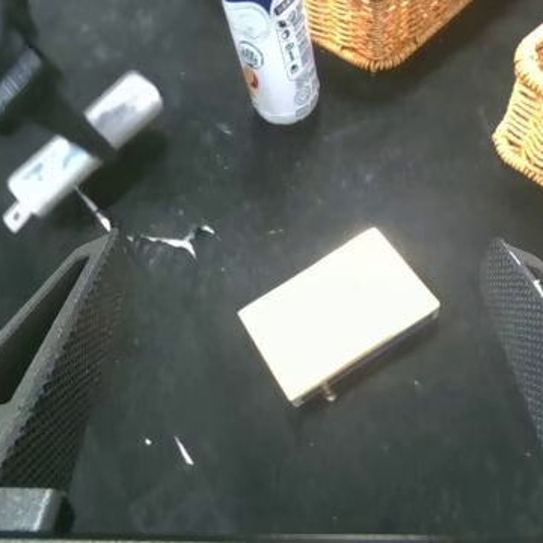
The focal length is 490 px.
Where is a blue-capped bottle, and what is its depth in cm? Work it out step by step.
Position in the image: (278, 70)
Edges: (242, 65), (313, 49)
Size in the image = √((313 − 242)² + (65 − 49)²) = 73 px
True size ≈ 4.8 cm
Depth = focal length × true size ÷ size in the image = 490 × 4.8 ÷ 73 = 32.2 cm
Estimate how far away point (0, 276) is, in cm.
36.6
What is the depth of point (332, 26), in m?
0.367
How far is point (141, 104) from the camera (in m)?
0.366
